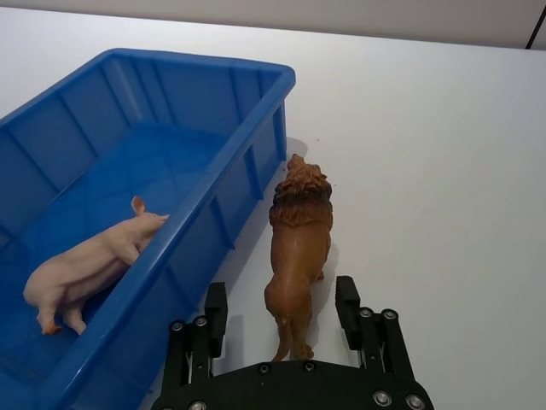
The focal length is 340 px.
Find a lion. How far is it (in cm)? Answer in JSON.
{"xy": [299, 248], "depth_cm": 17.0}
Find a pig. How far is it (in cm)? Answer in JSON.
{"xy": [90, 260], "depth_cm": 19.7}
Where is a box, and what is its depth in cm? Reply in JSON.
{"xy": [214, 60], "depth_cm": 26.3}
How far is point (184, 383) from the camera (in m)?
0.124
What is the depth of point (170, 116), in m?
0.316
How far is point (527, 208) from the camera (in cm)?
23.0
